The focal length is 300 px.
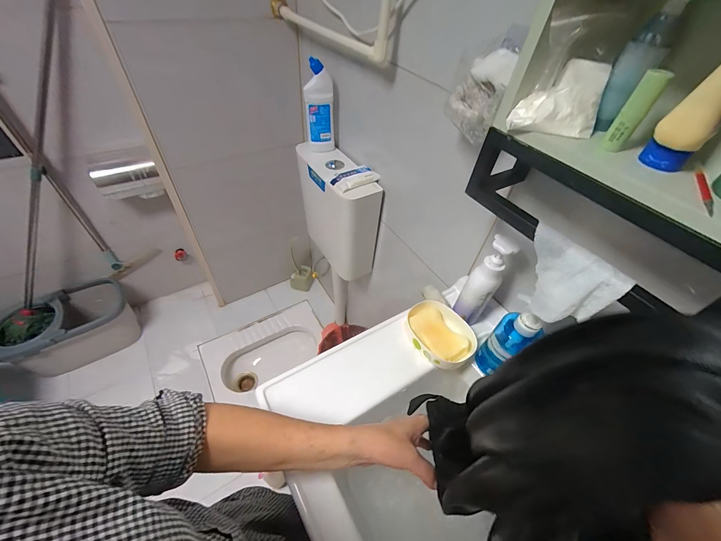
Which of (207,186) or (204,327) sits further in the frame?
(204,327)

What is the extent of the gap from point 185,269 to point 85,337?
1.643 feet

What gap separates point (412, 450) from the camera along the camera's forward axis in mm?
353

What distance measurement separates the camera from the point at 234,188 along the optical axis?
4.529ft

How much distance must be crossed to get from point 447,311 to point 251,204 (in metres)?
1.170

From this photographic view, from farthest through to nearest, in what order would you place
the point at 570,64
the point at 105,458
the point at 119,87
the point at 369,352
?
the point at 119,87, the point at 369,352, the point at 570,64, the point at 105,458

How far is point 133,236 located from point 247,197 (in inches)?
20.39

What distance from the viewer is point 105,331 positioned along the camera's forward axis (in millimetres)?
1293

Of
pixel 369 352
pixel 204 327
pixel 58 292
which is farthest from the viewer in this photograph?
pixel 204 327

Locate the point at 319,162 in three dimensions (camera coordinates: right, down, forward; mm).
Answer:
(-141, -371, 1046)

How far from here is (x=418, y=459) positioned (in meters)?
0.351

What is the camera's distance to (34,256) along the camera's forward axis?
46.46 inches

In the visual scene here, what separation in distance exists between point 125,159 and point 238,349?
0.933 m

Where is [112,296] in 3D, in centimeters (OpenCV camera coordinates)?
(-114.9, 12.1, 140.3)

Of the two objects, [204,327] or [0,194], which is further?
[204,327]

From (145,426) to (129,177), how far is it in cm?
115.6

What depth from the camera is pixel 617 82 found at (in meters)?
0.332

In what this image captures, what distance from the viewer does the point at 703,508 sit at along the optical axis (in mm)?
104

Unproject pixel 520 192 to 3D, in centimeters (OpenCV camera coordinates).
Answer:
(27.6, -13.5, 52.2)

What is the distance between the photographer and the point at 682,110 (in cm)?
27.0

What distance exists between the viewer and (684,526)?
10.7cm

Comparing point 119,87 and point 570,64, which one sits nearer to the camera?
point 570,64

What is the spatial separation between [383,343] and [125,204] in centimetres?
120.5
